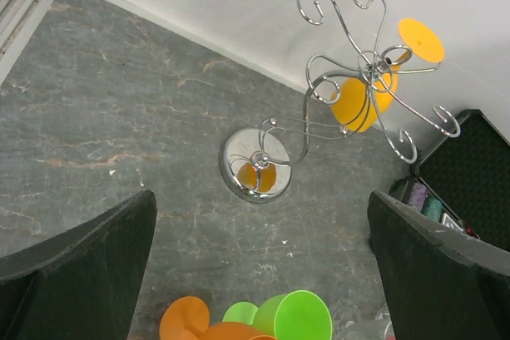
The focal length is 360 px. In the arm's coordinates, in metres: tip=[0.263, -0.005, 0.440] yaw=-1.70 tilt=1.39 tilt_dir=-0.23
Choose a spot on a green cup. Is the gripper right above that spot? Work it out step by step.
Green cup: pixel (293, 317)
Where the gripper would land: (116, 301)
Gap right in the picture ~ 0.192 m
Gap up in the picture ~ -0.024 m
Picture right, in the arm's axes = (cos(yaw), sin(yaw)) = (cos(-1.70), sin(-1.70)) = (-0.129, -0.992)
Picture up, in the arm's axes = (-sin(yaw), cos(yaw)) = (0.992, -0.129)
Move = gap right * picture right + gap up * picture up = 0.192 * (-0.129, -0.992) + (-0.024) * (0.992, -0.129) = (-0.049, -0.187) m
Goal = tip + move = (0.263, -0.005) + (-0.049, -0.187) = (0.214, -0.192) m
Length of the move = sqrt((-0.049)**2 + (-0.187)**2) = 0.193 m
Lined up (within 0.02 m)? 0.193 >= 0.02, so no
